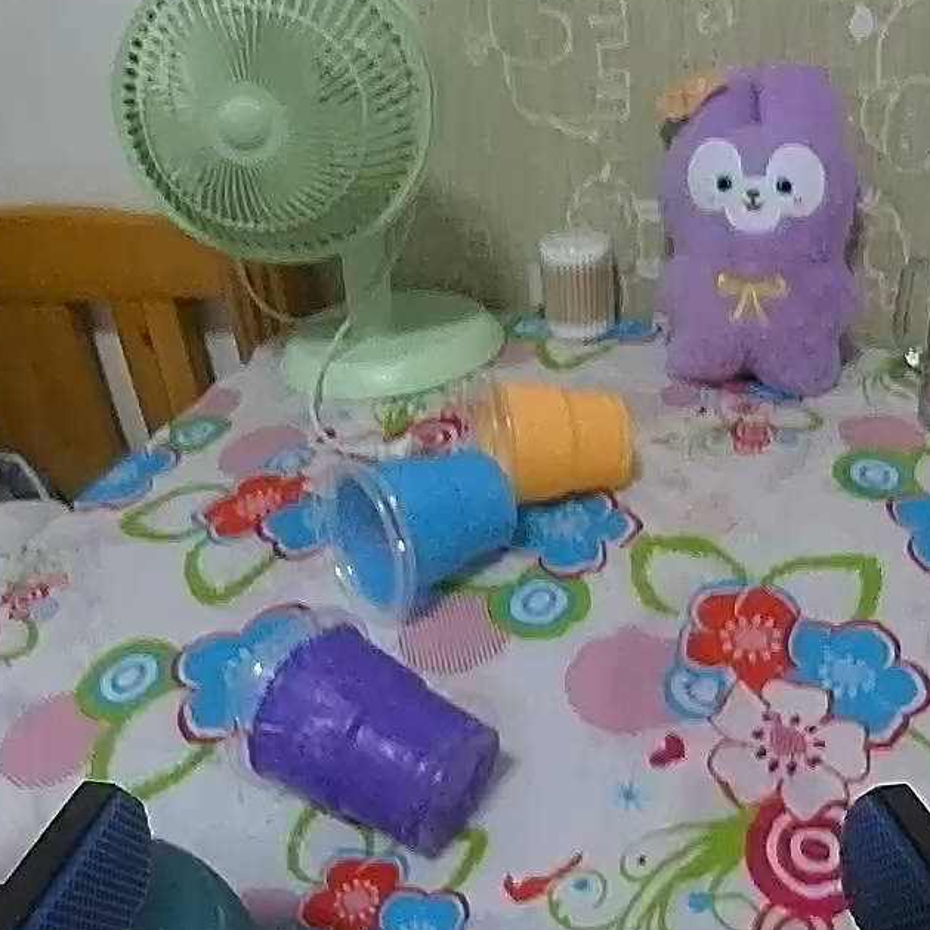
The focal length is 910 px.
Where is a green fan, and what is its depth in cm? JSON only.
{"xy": [274, 82], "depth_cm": 47.9}
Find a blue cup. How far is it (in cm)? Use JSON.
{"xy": [413, 522], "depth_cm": 40.9}
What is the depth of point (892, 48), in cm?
52.0
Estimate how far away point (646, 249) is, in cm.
68.1
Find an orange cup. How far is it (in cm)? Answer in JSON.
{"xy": [561, 442], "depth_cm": 47.2}
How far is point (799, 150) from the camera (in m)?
0.537
